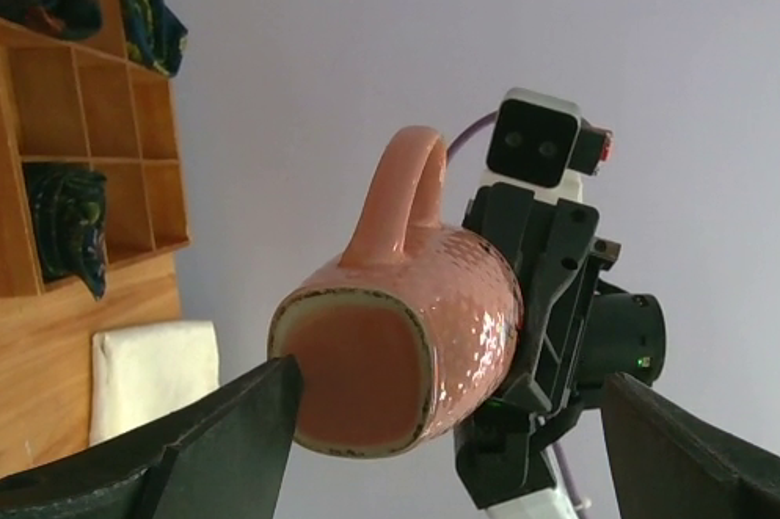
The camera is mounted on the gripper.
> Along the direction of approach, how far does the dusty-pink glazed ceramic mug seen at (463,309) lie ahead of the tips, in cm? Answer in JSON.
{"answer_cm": 1.7}
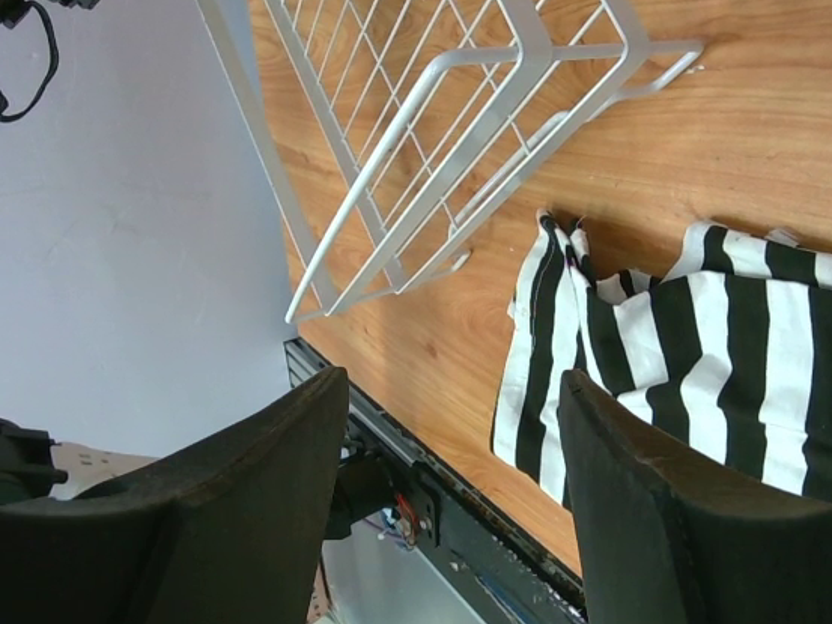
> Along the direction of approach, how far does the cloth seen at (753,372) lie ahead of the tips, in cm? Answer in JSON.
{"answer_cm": 6.5}
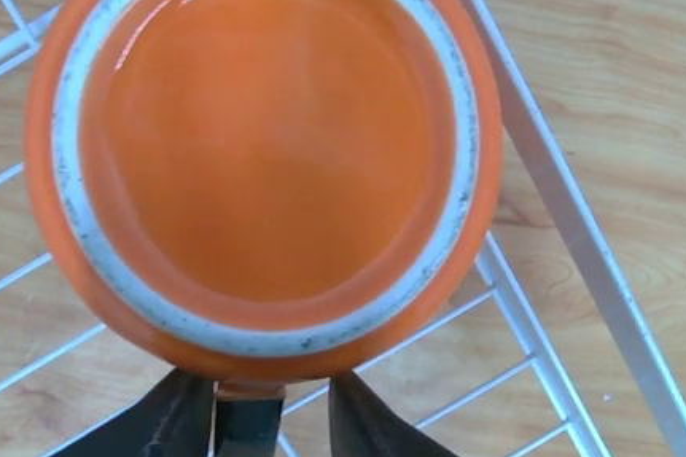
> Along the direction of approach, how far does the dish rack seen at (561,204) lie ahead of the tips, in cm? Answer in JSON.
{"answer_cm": 10.2}
